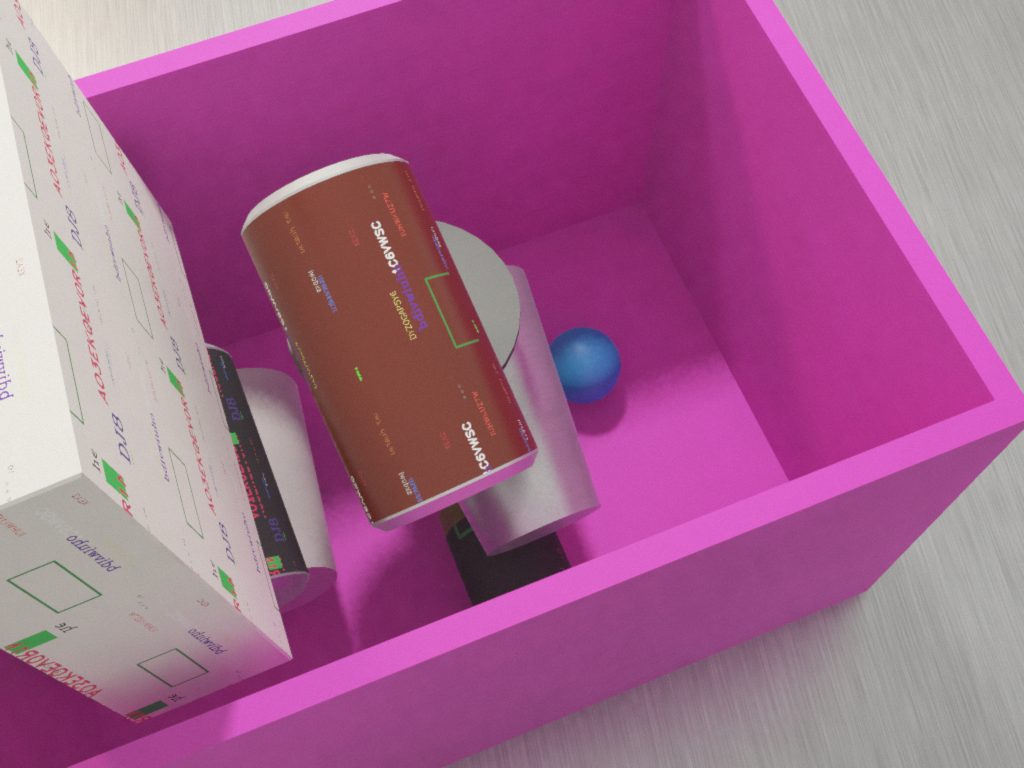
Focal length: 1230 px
Tell me the depth offset from the can @ (387, 339) to the ball @ (585, 364).
210mm
Camera-wise, the spot at pixel (800, 298) or the spot at pixel (2, 732), which is closer?
The spot at pixel (2, 732)
Give me the range from the camera to the spot at pixel (473, 36).
526mm
Camera-to-spot at pixel (779, 466) range?
638mm
Guess how far the spot at pixel (495, 144) is from the lens.
602mm
Along the viewing direction, how far away is the spot at pixel (946, 437)?
411mm
